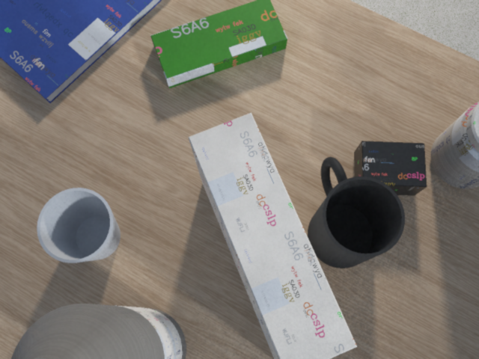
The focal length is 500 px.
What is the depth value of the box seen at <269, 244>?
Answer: 41.3 cm from the camera.
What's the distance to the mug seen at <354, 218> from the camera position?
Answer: Maybe 57.5 cm.
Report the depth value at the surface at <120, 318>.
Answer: It's about 32.6 cm away.
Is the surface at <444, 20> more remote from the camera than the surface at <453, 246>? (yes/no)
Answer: yes
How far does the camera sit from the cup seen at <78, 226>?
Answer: About 57.3 cm from the camera.
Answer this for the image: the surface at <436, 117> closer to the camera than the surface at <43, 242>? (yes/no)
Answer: no
